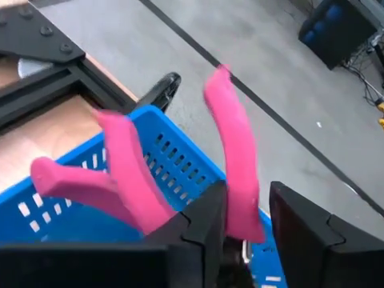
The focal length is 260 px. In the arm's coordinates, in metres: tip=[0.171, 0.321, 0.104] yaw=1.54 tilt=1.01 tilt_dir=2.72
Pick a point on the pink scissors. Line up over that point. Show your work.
Pink scissors: at (232, 164)
Spot straight below the gripper: (246, 191)
Gap right in the picture ≈ -0.013 m
Gap up in the picture ≈ 0.006 m
Picture right, in the arm's axes = (cos(yaw), sin(yaw)) = (cos(1.54), sin(1.54)) = (0.031, 1.000)
Picture up, in the arm's axes = (-sin(yaw), cos(yaw)) = (-1.000, 0.031)
Move = gap right × picture right + gap up × picture up = -0.013 × (0.031, 1.000) + 0.006 × (-1.000, 0.031) = (-0.006, -0.013) m
Goal = tip + move = (0.171, 0.321) + (-0.006, -0.013) = (0.165, 0.308) m
Length of the move = √((-0.006)² + (-0.013)²) = 0.014 m
Lined up before the move (within 0.02 m)? 0.014 < 0.02, so yes
